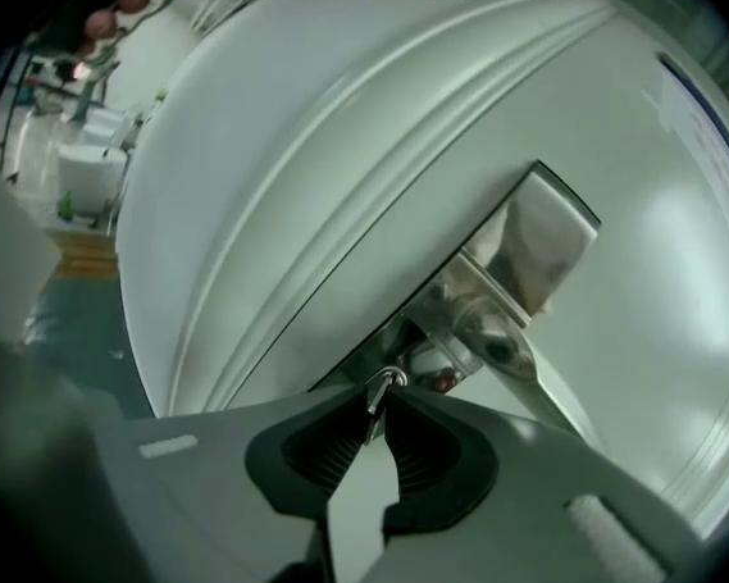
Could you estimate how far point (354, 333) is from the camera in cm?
14.6

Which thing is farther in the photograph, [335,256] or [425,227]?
[335,256]

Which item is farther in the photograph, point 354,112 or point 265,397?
point 265,397

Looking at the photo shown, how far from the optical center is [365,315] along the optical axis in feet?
0.464

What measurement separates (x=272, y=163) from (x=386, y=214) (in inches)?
5.18

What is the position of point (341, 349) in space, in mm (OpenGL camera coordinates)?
(-19, -46, -152)

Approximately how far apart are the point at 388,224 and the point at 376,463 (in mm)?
210

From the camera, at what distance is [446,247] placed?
11.7 centimetres

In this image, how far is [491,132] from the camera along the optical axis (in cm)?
10.2

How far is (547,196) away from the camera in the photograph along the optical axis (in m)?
0.090

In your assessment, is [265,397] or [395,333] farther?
[265,397]

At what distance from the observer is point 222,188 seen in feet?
0.600

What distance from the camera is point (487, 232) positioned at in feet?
0.347

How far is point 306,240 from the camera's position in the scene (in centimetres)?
15.1

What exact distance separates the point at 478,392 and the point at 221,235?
286 millimetres

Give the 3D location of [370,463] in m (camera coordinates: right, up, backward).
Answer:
(0.004, -0.164, -0.149)

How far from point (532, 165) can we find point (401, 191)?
98 mm
